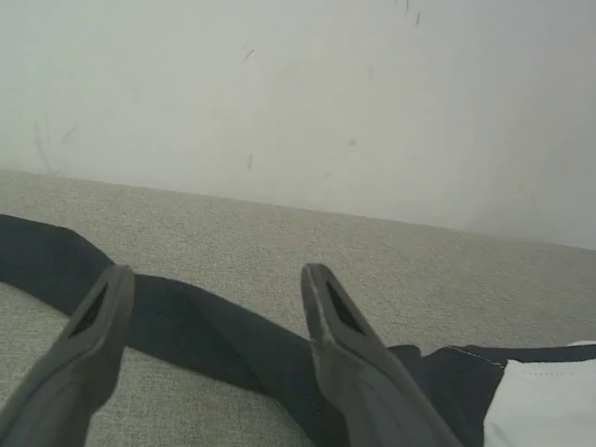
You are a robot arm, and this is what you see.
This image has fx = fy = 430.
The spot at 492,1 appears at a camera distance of 20 in.
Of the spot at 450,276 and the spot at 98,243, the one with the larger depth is the spot at 450,276.
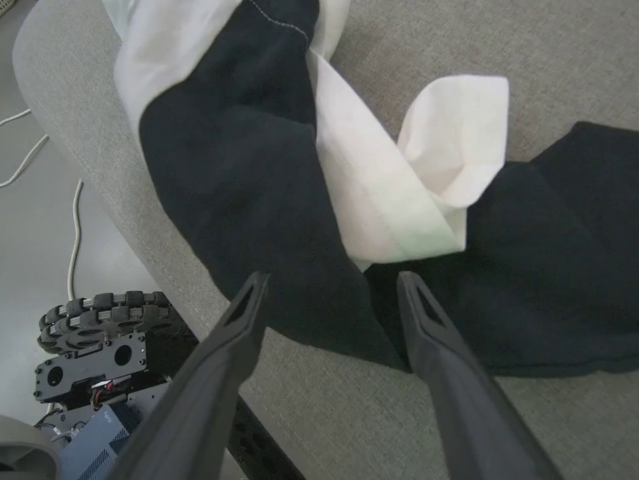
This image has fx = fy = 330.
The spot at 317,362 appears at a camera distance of 7 in.
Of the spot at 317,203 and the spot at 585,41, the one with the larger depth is the spot at 585,41.
